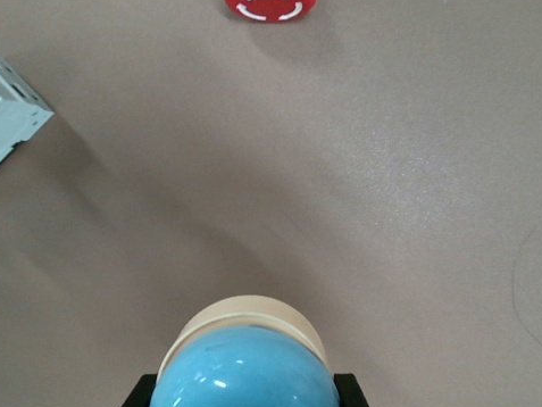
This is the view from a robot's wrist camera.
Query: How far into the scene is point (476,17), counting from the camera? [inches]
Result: Approx. 7.9 inches
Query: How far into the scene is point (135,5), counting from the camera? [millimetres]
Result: Approx. 208 millimetres
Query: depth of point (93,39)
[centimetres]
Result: Approx. 21.0 centimetres
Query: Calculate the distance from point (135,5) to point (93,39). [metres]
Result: Approx. 0.025 metres
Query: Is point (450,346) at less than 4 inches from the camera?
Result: No
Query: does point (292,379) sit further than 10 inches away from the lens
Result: No
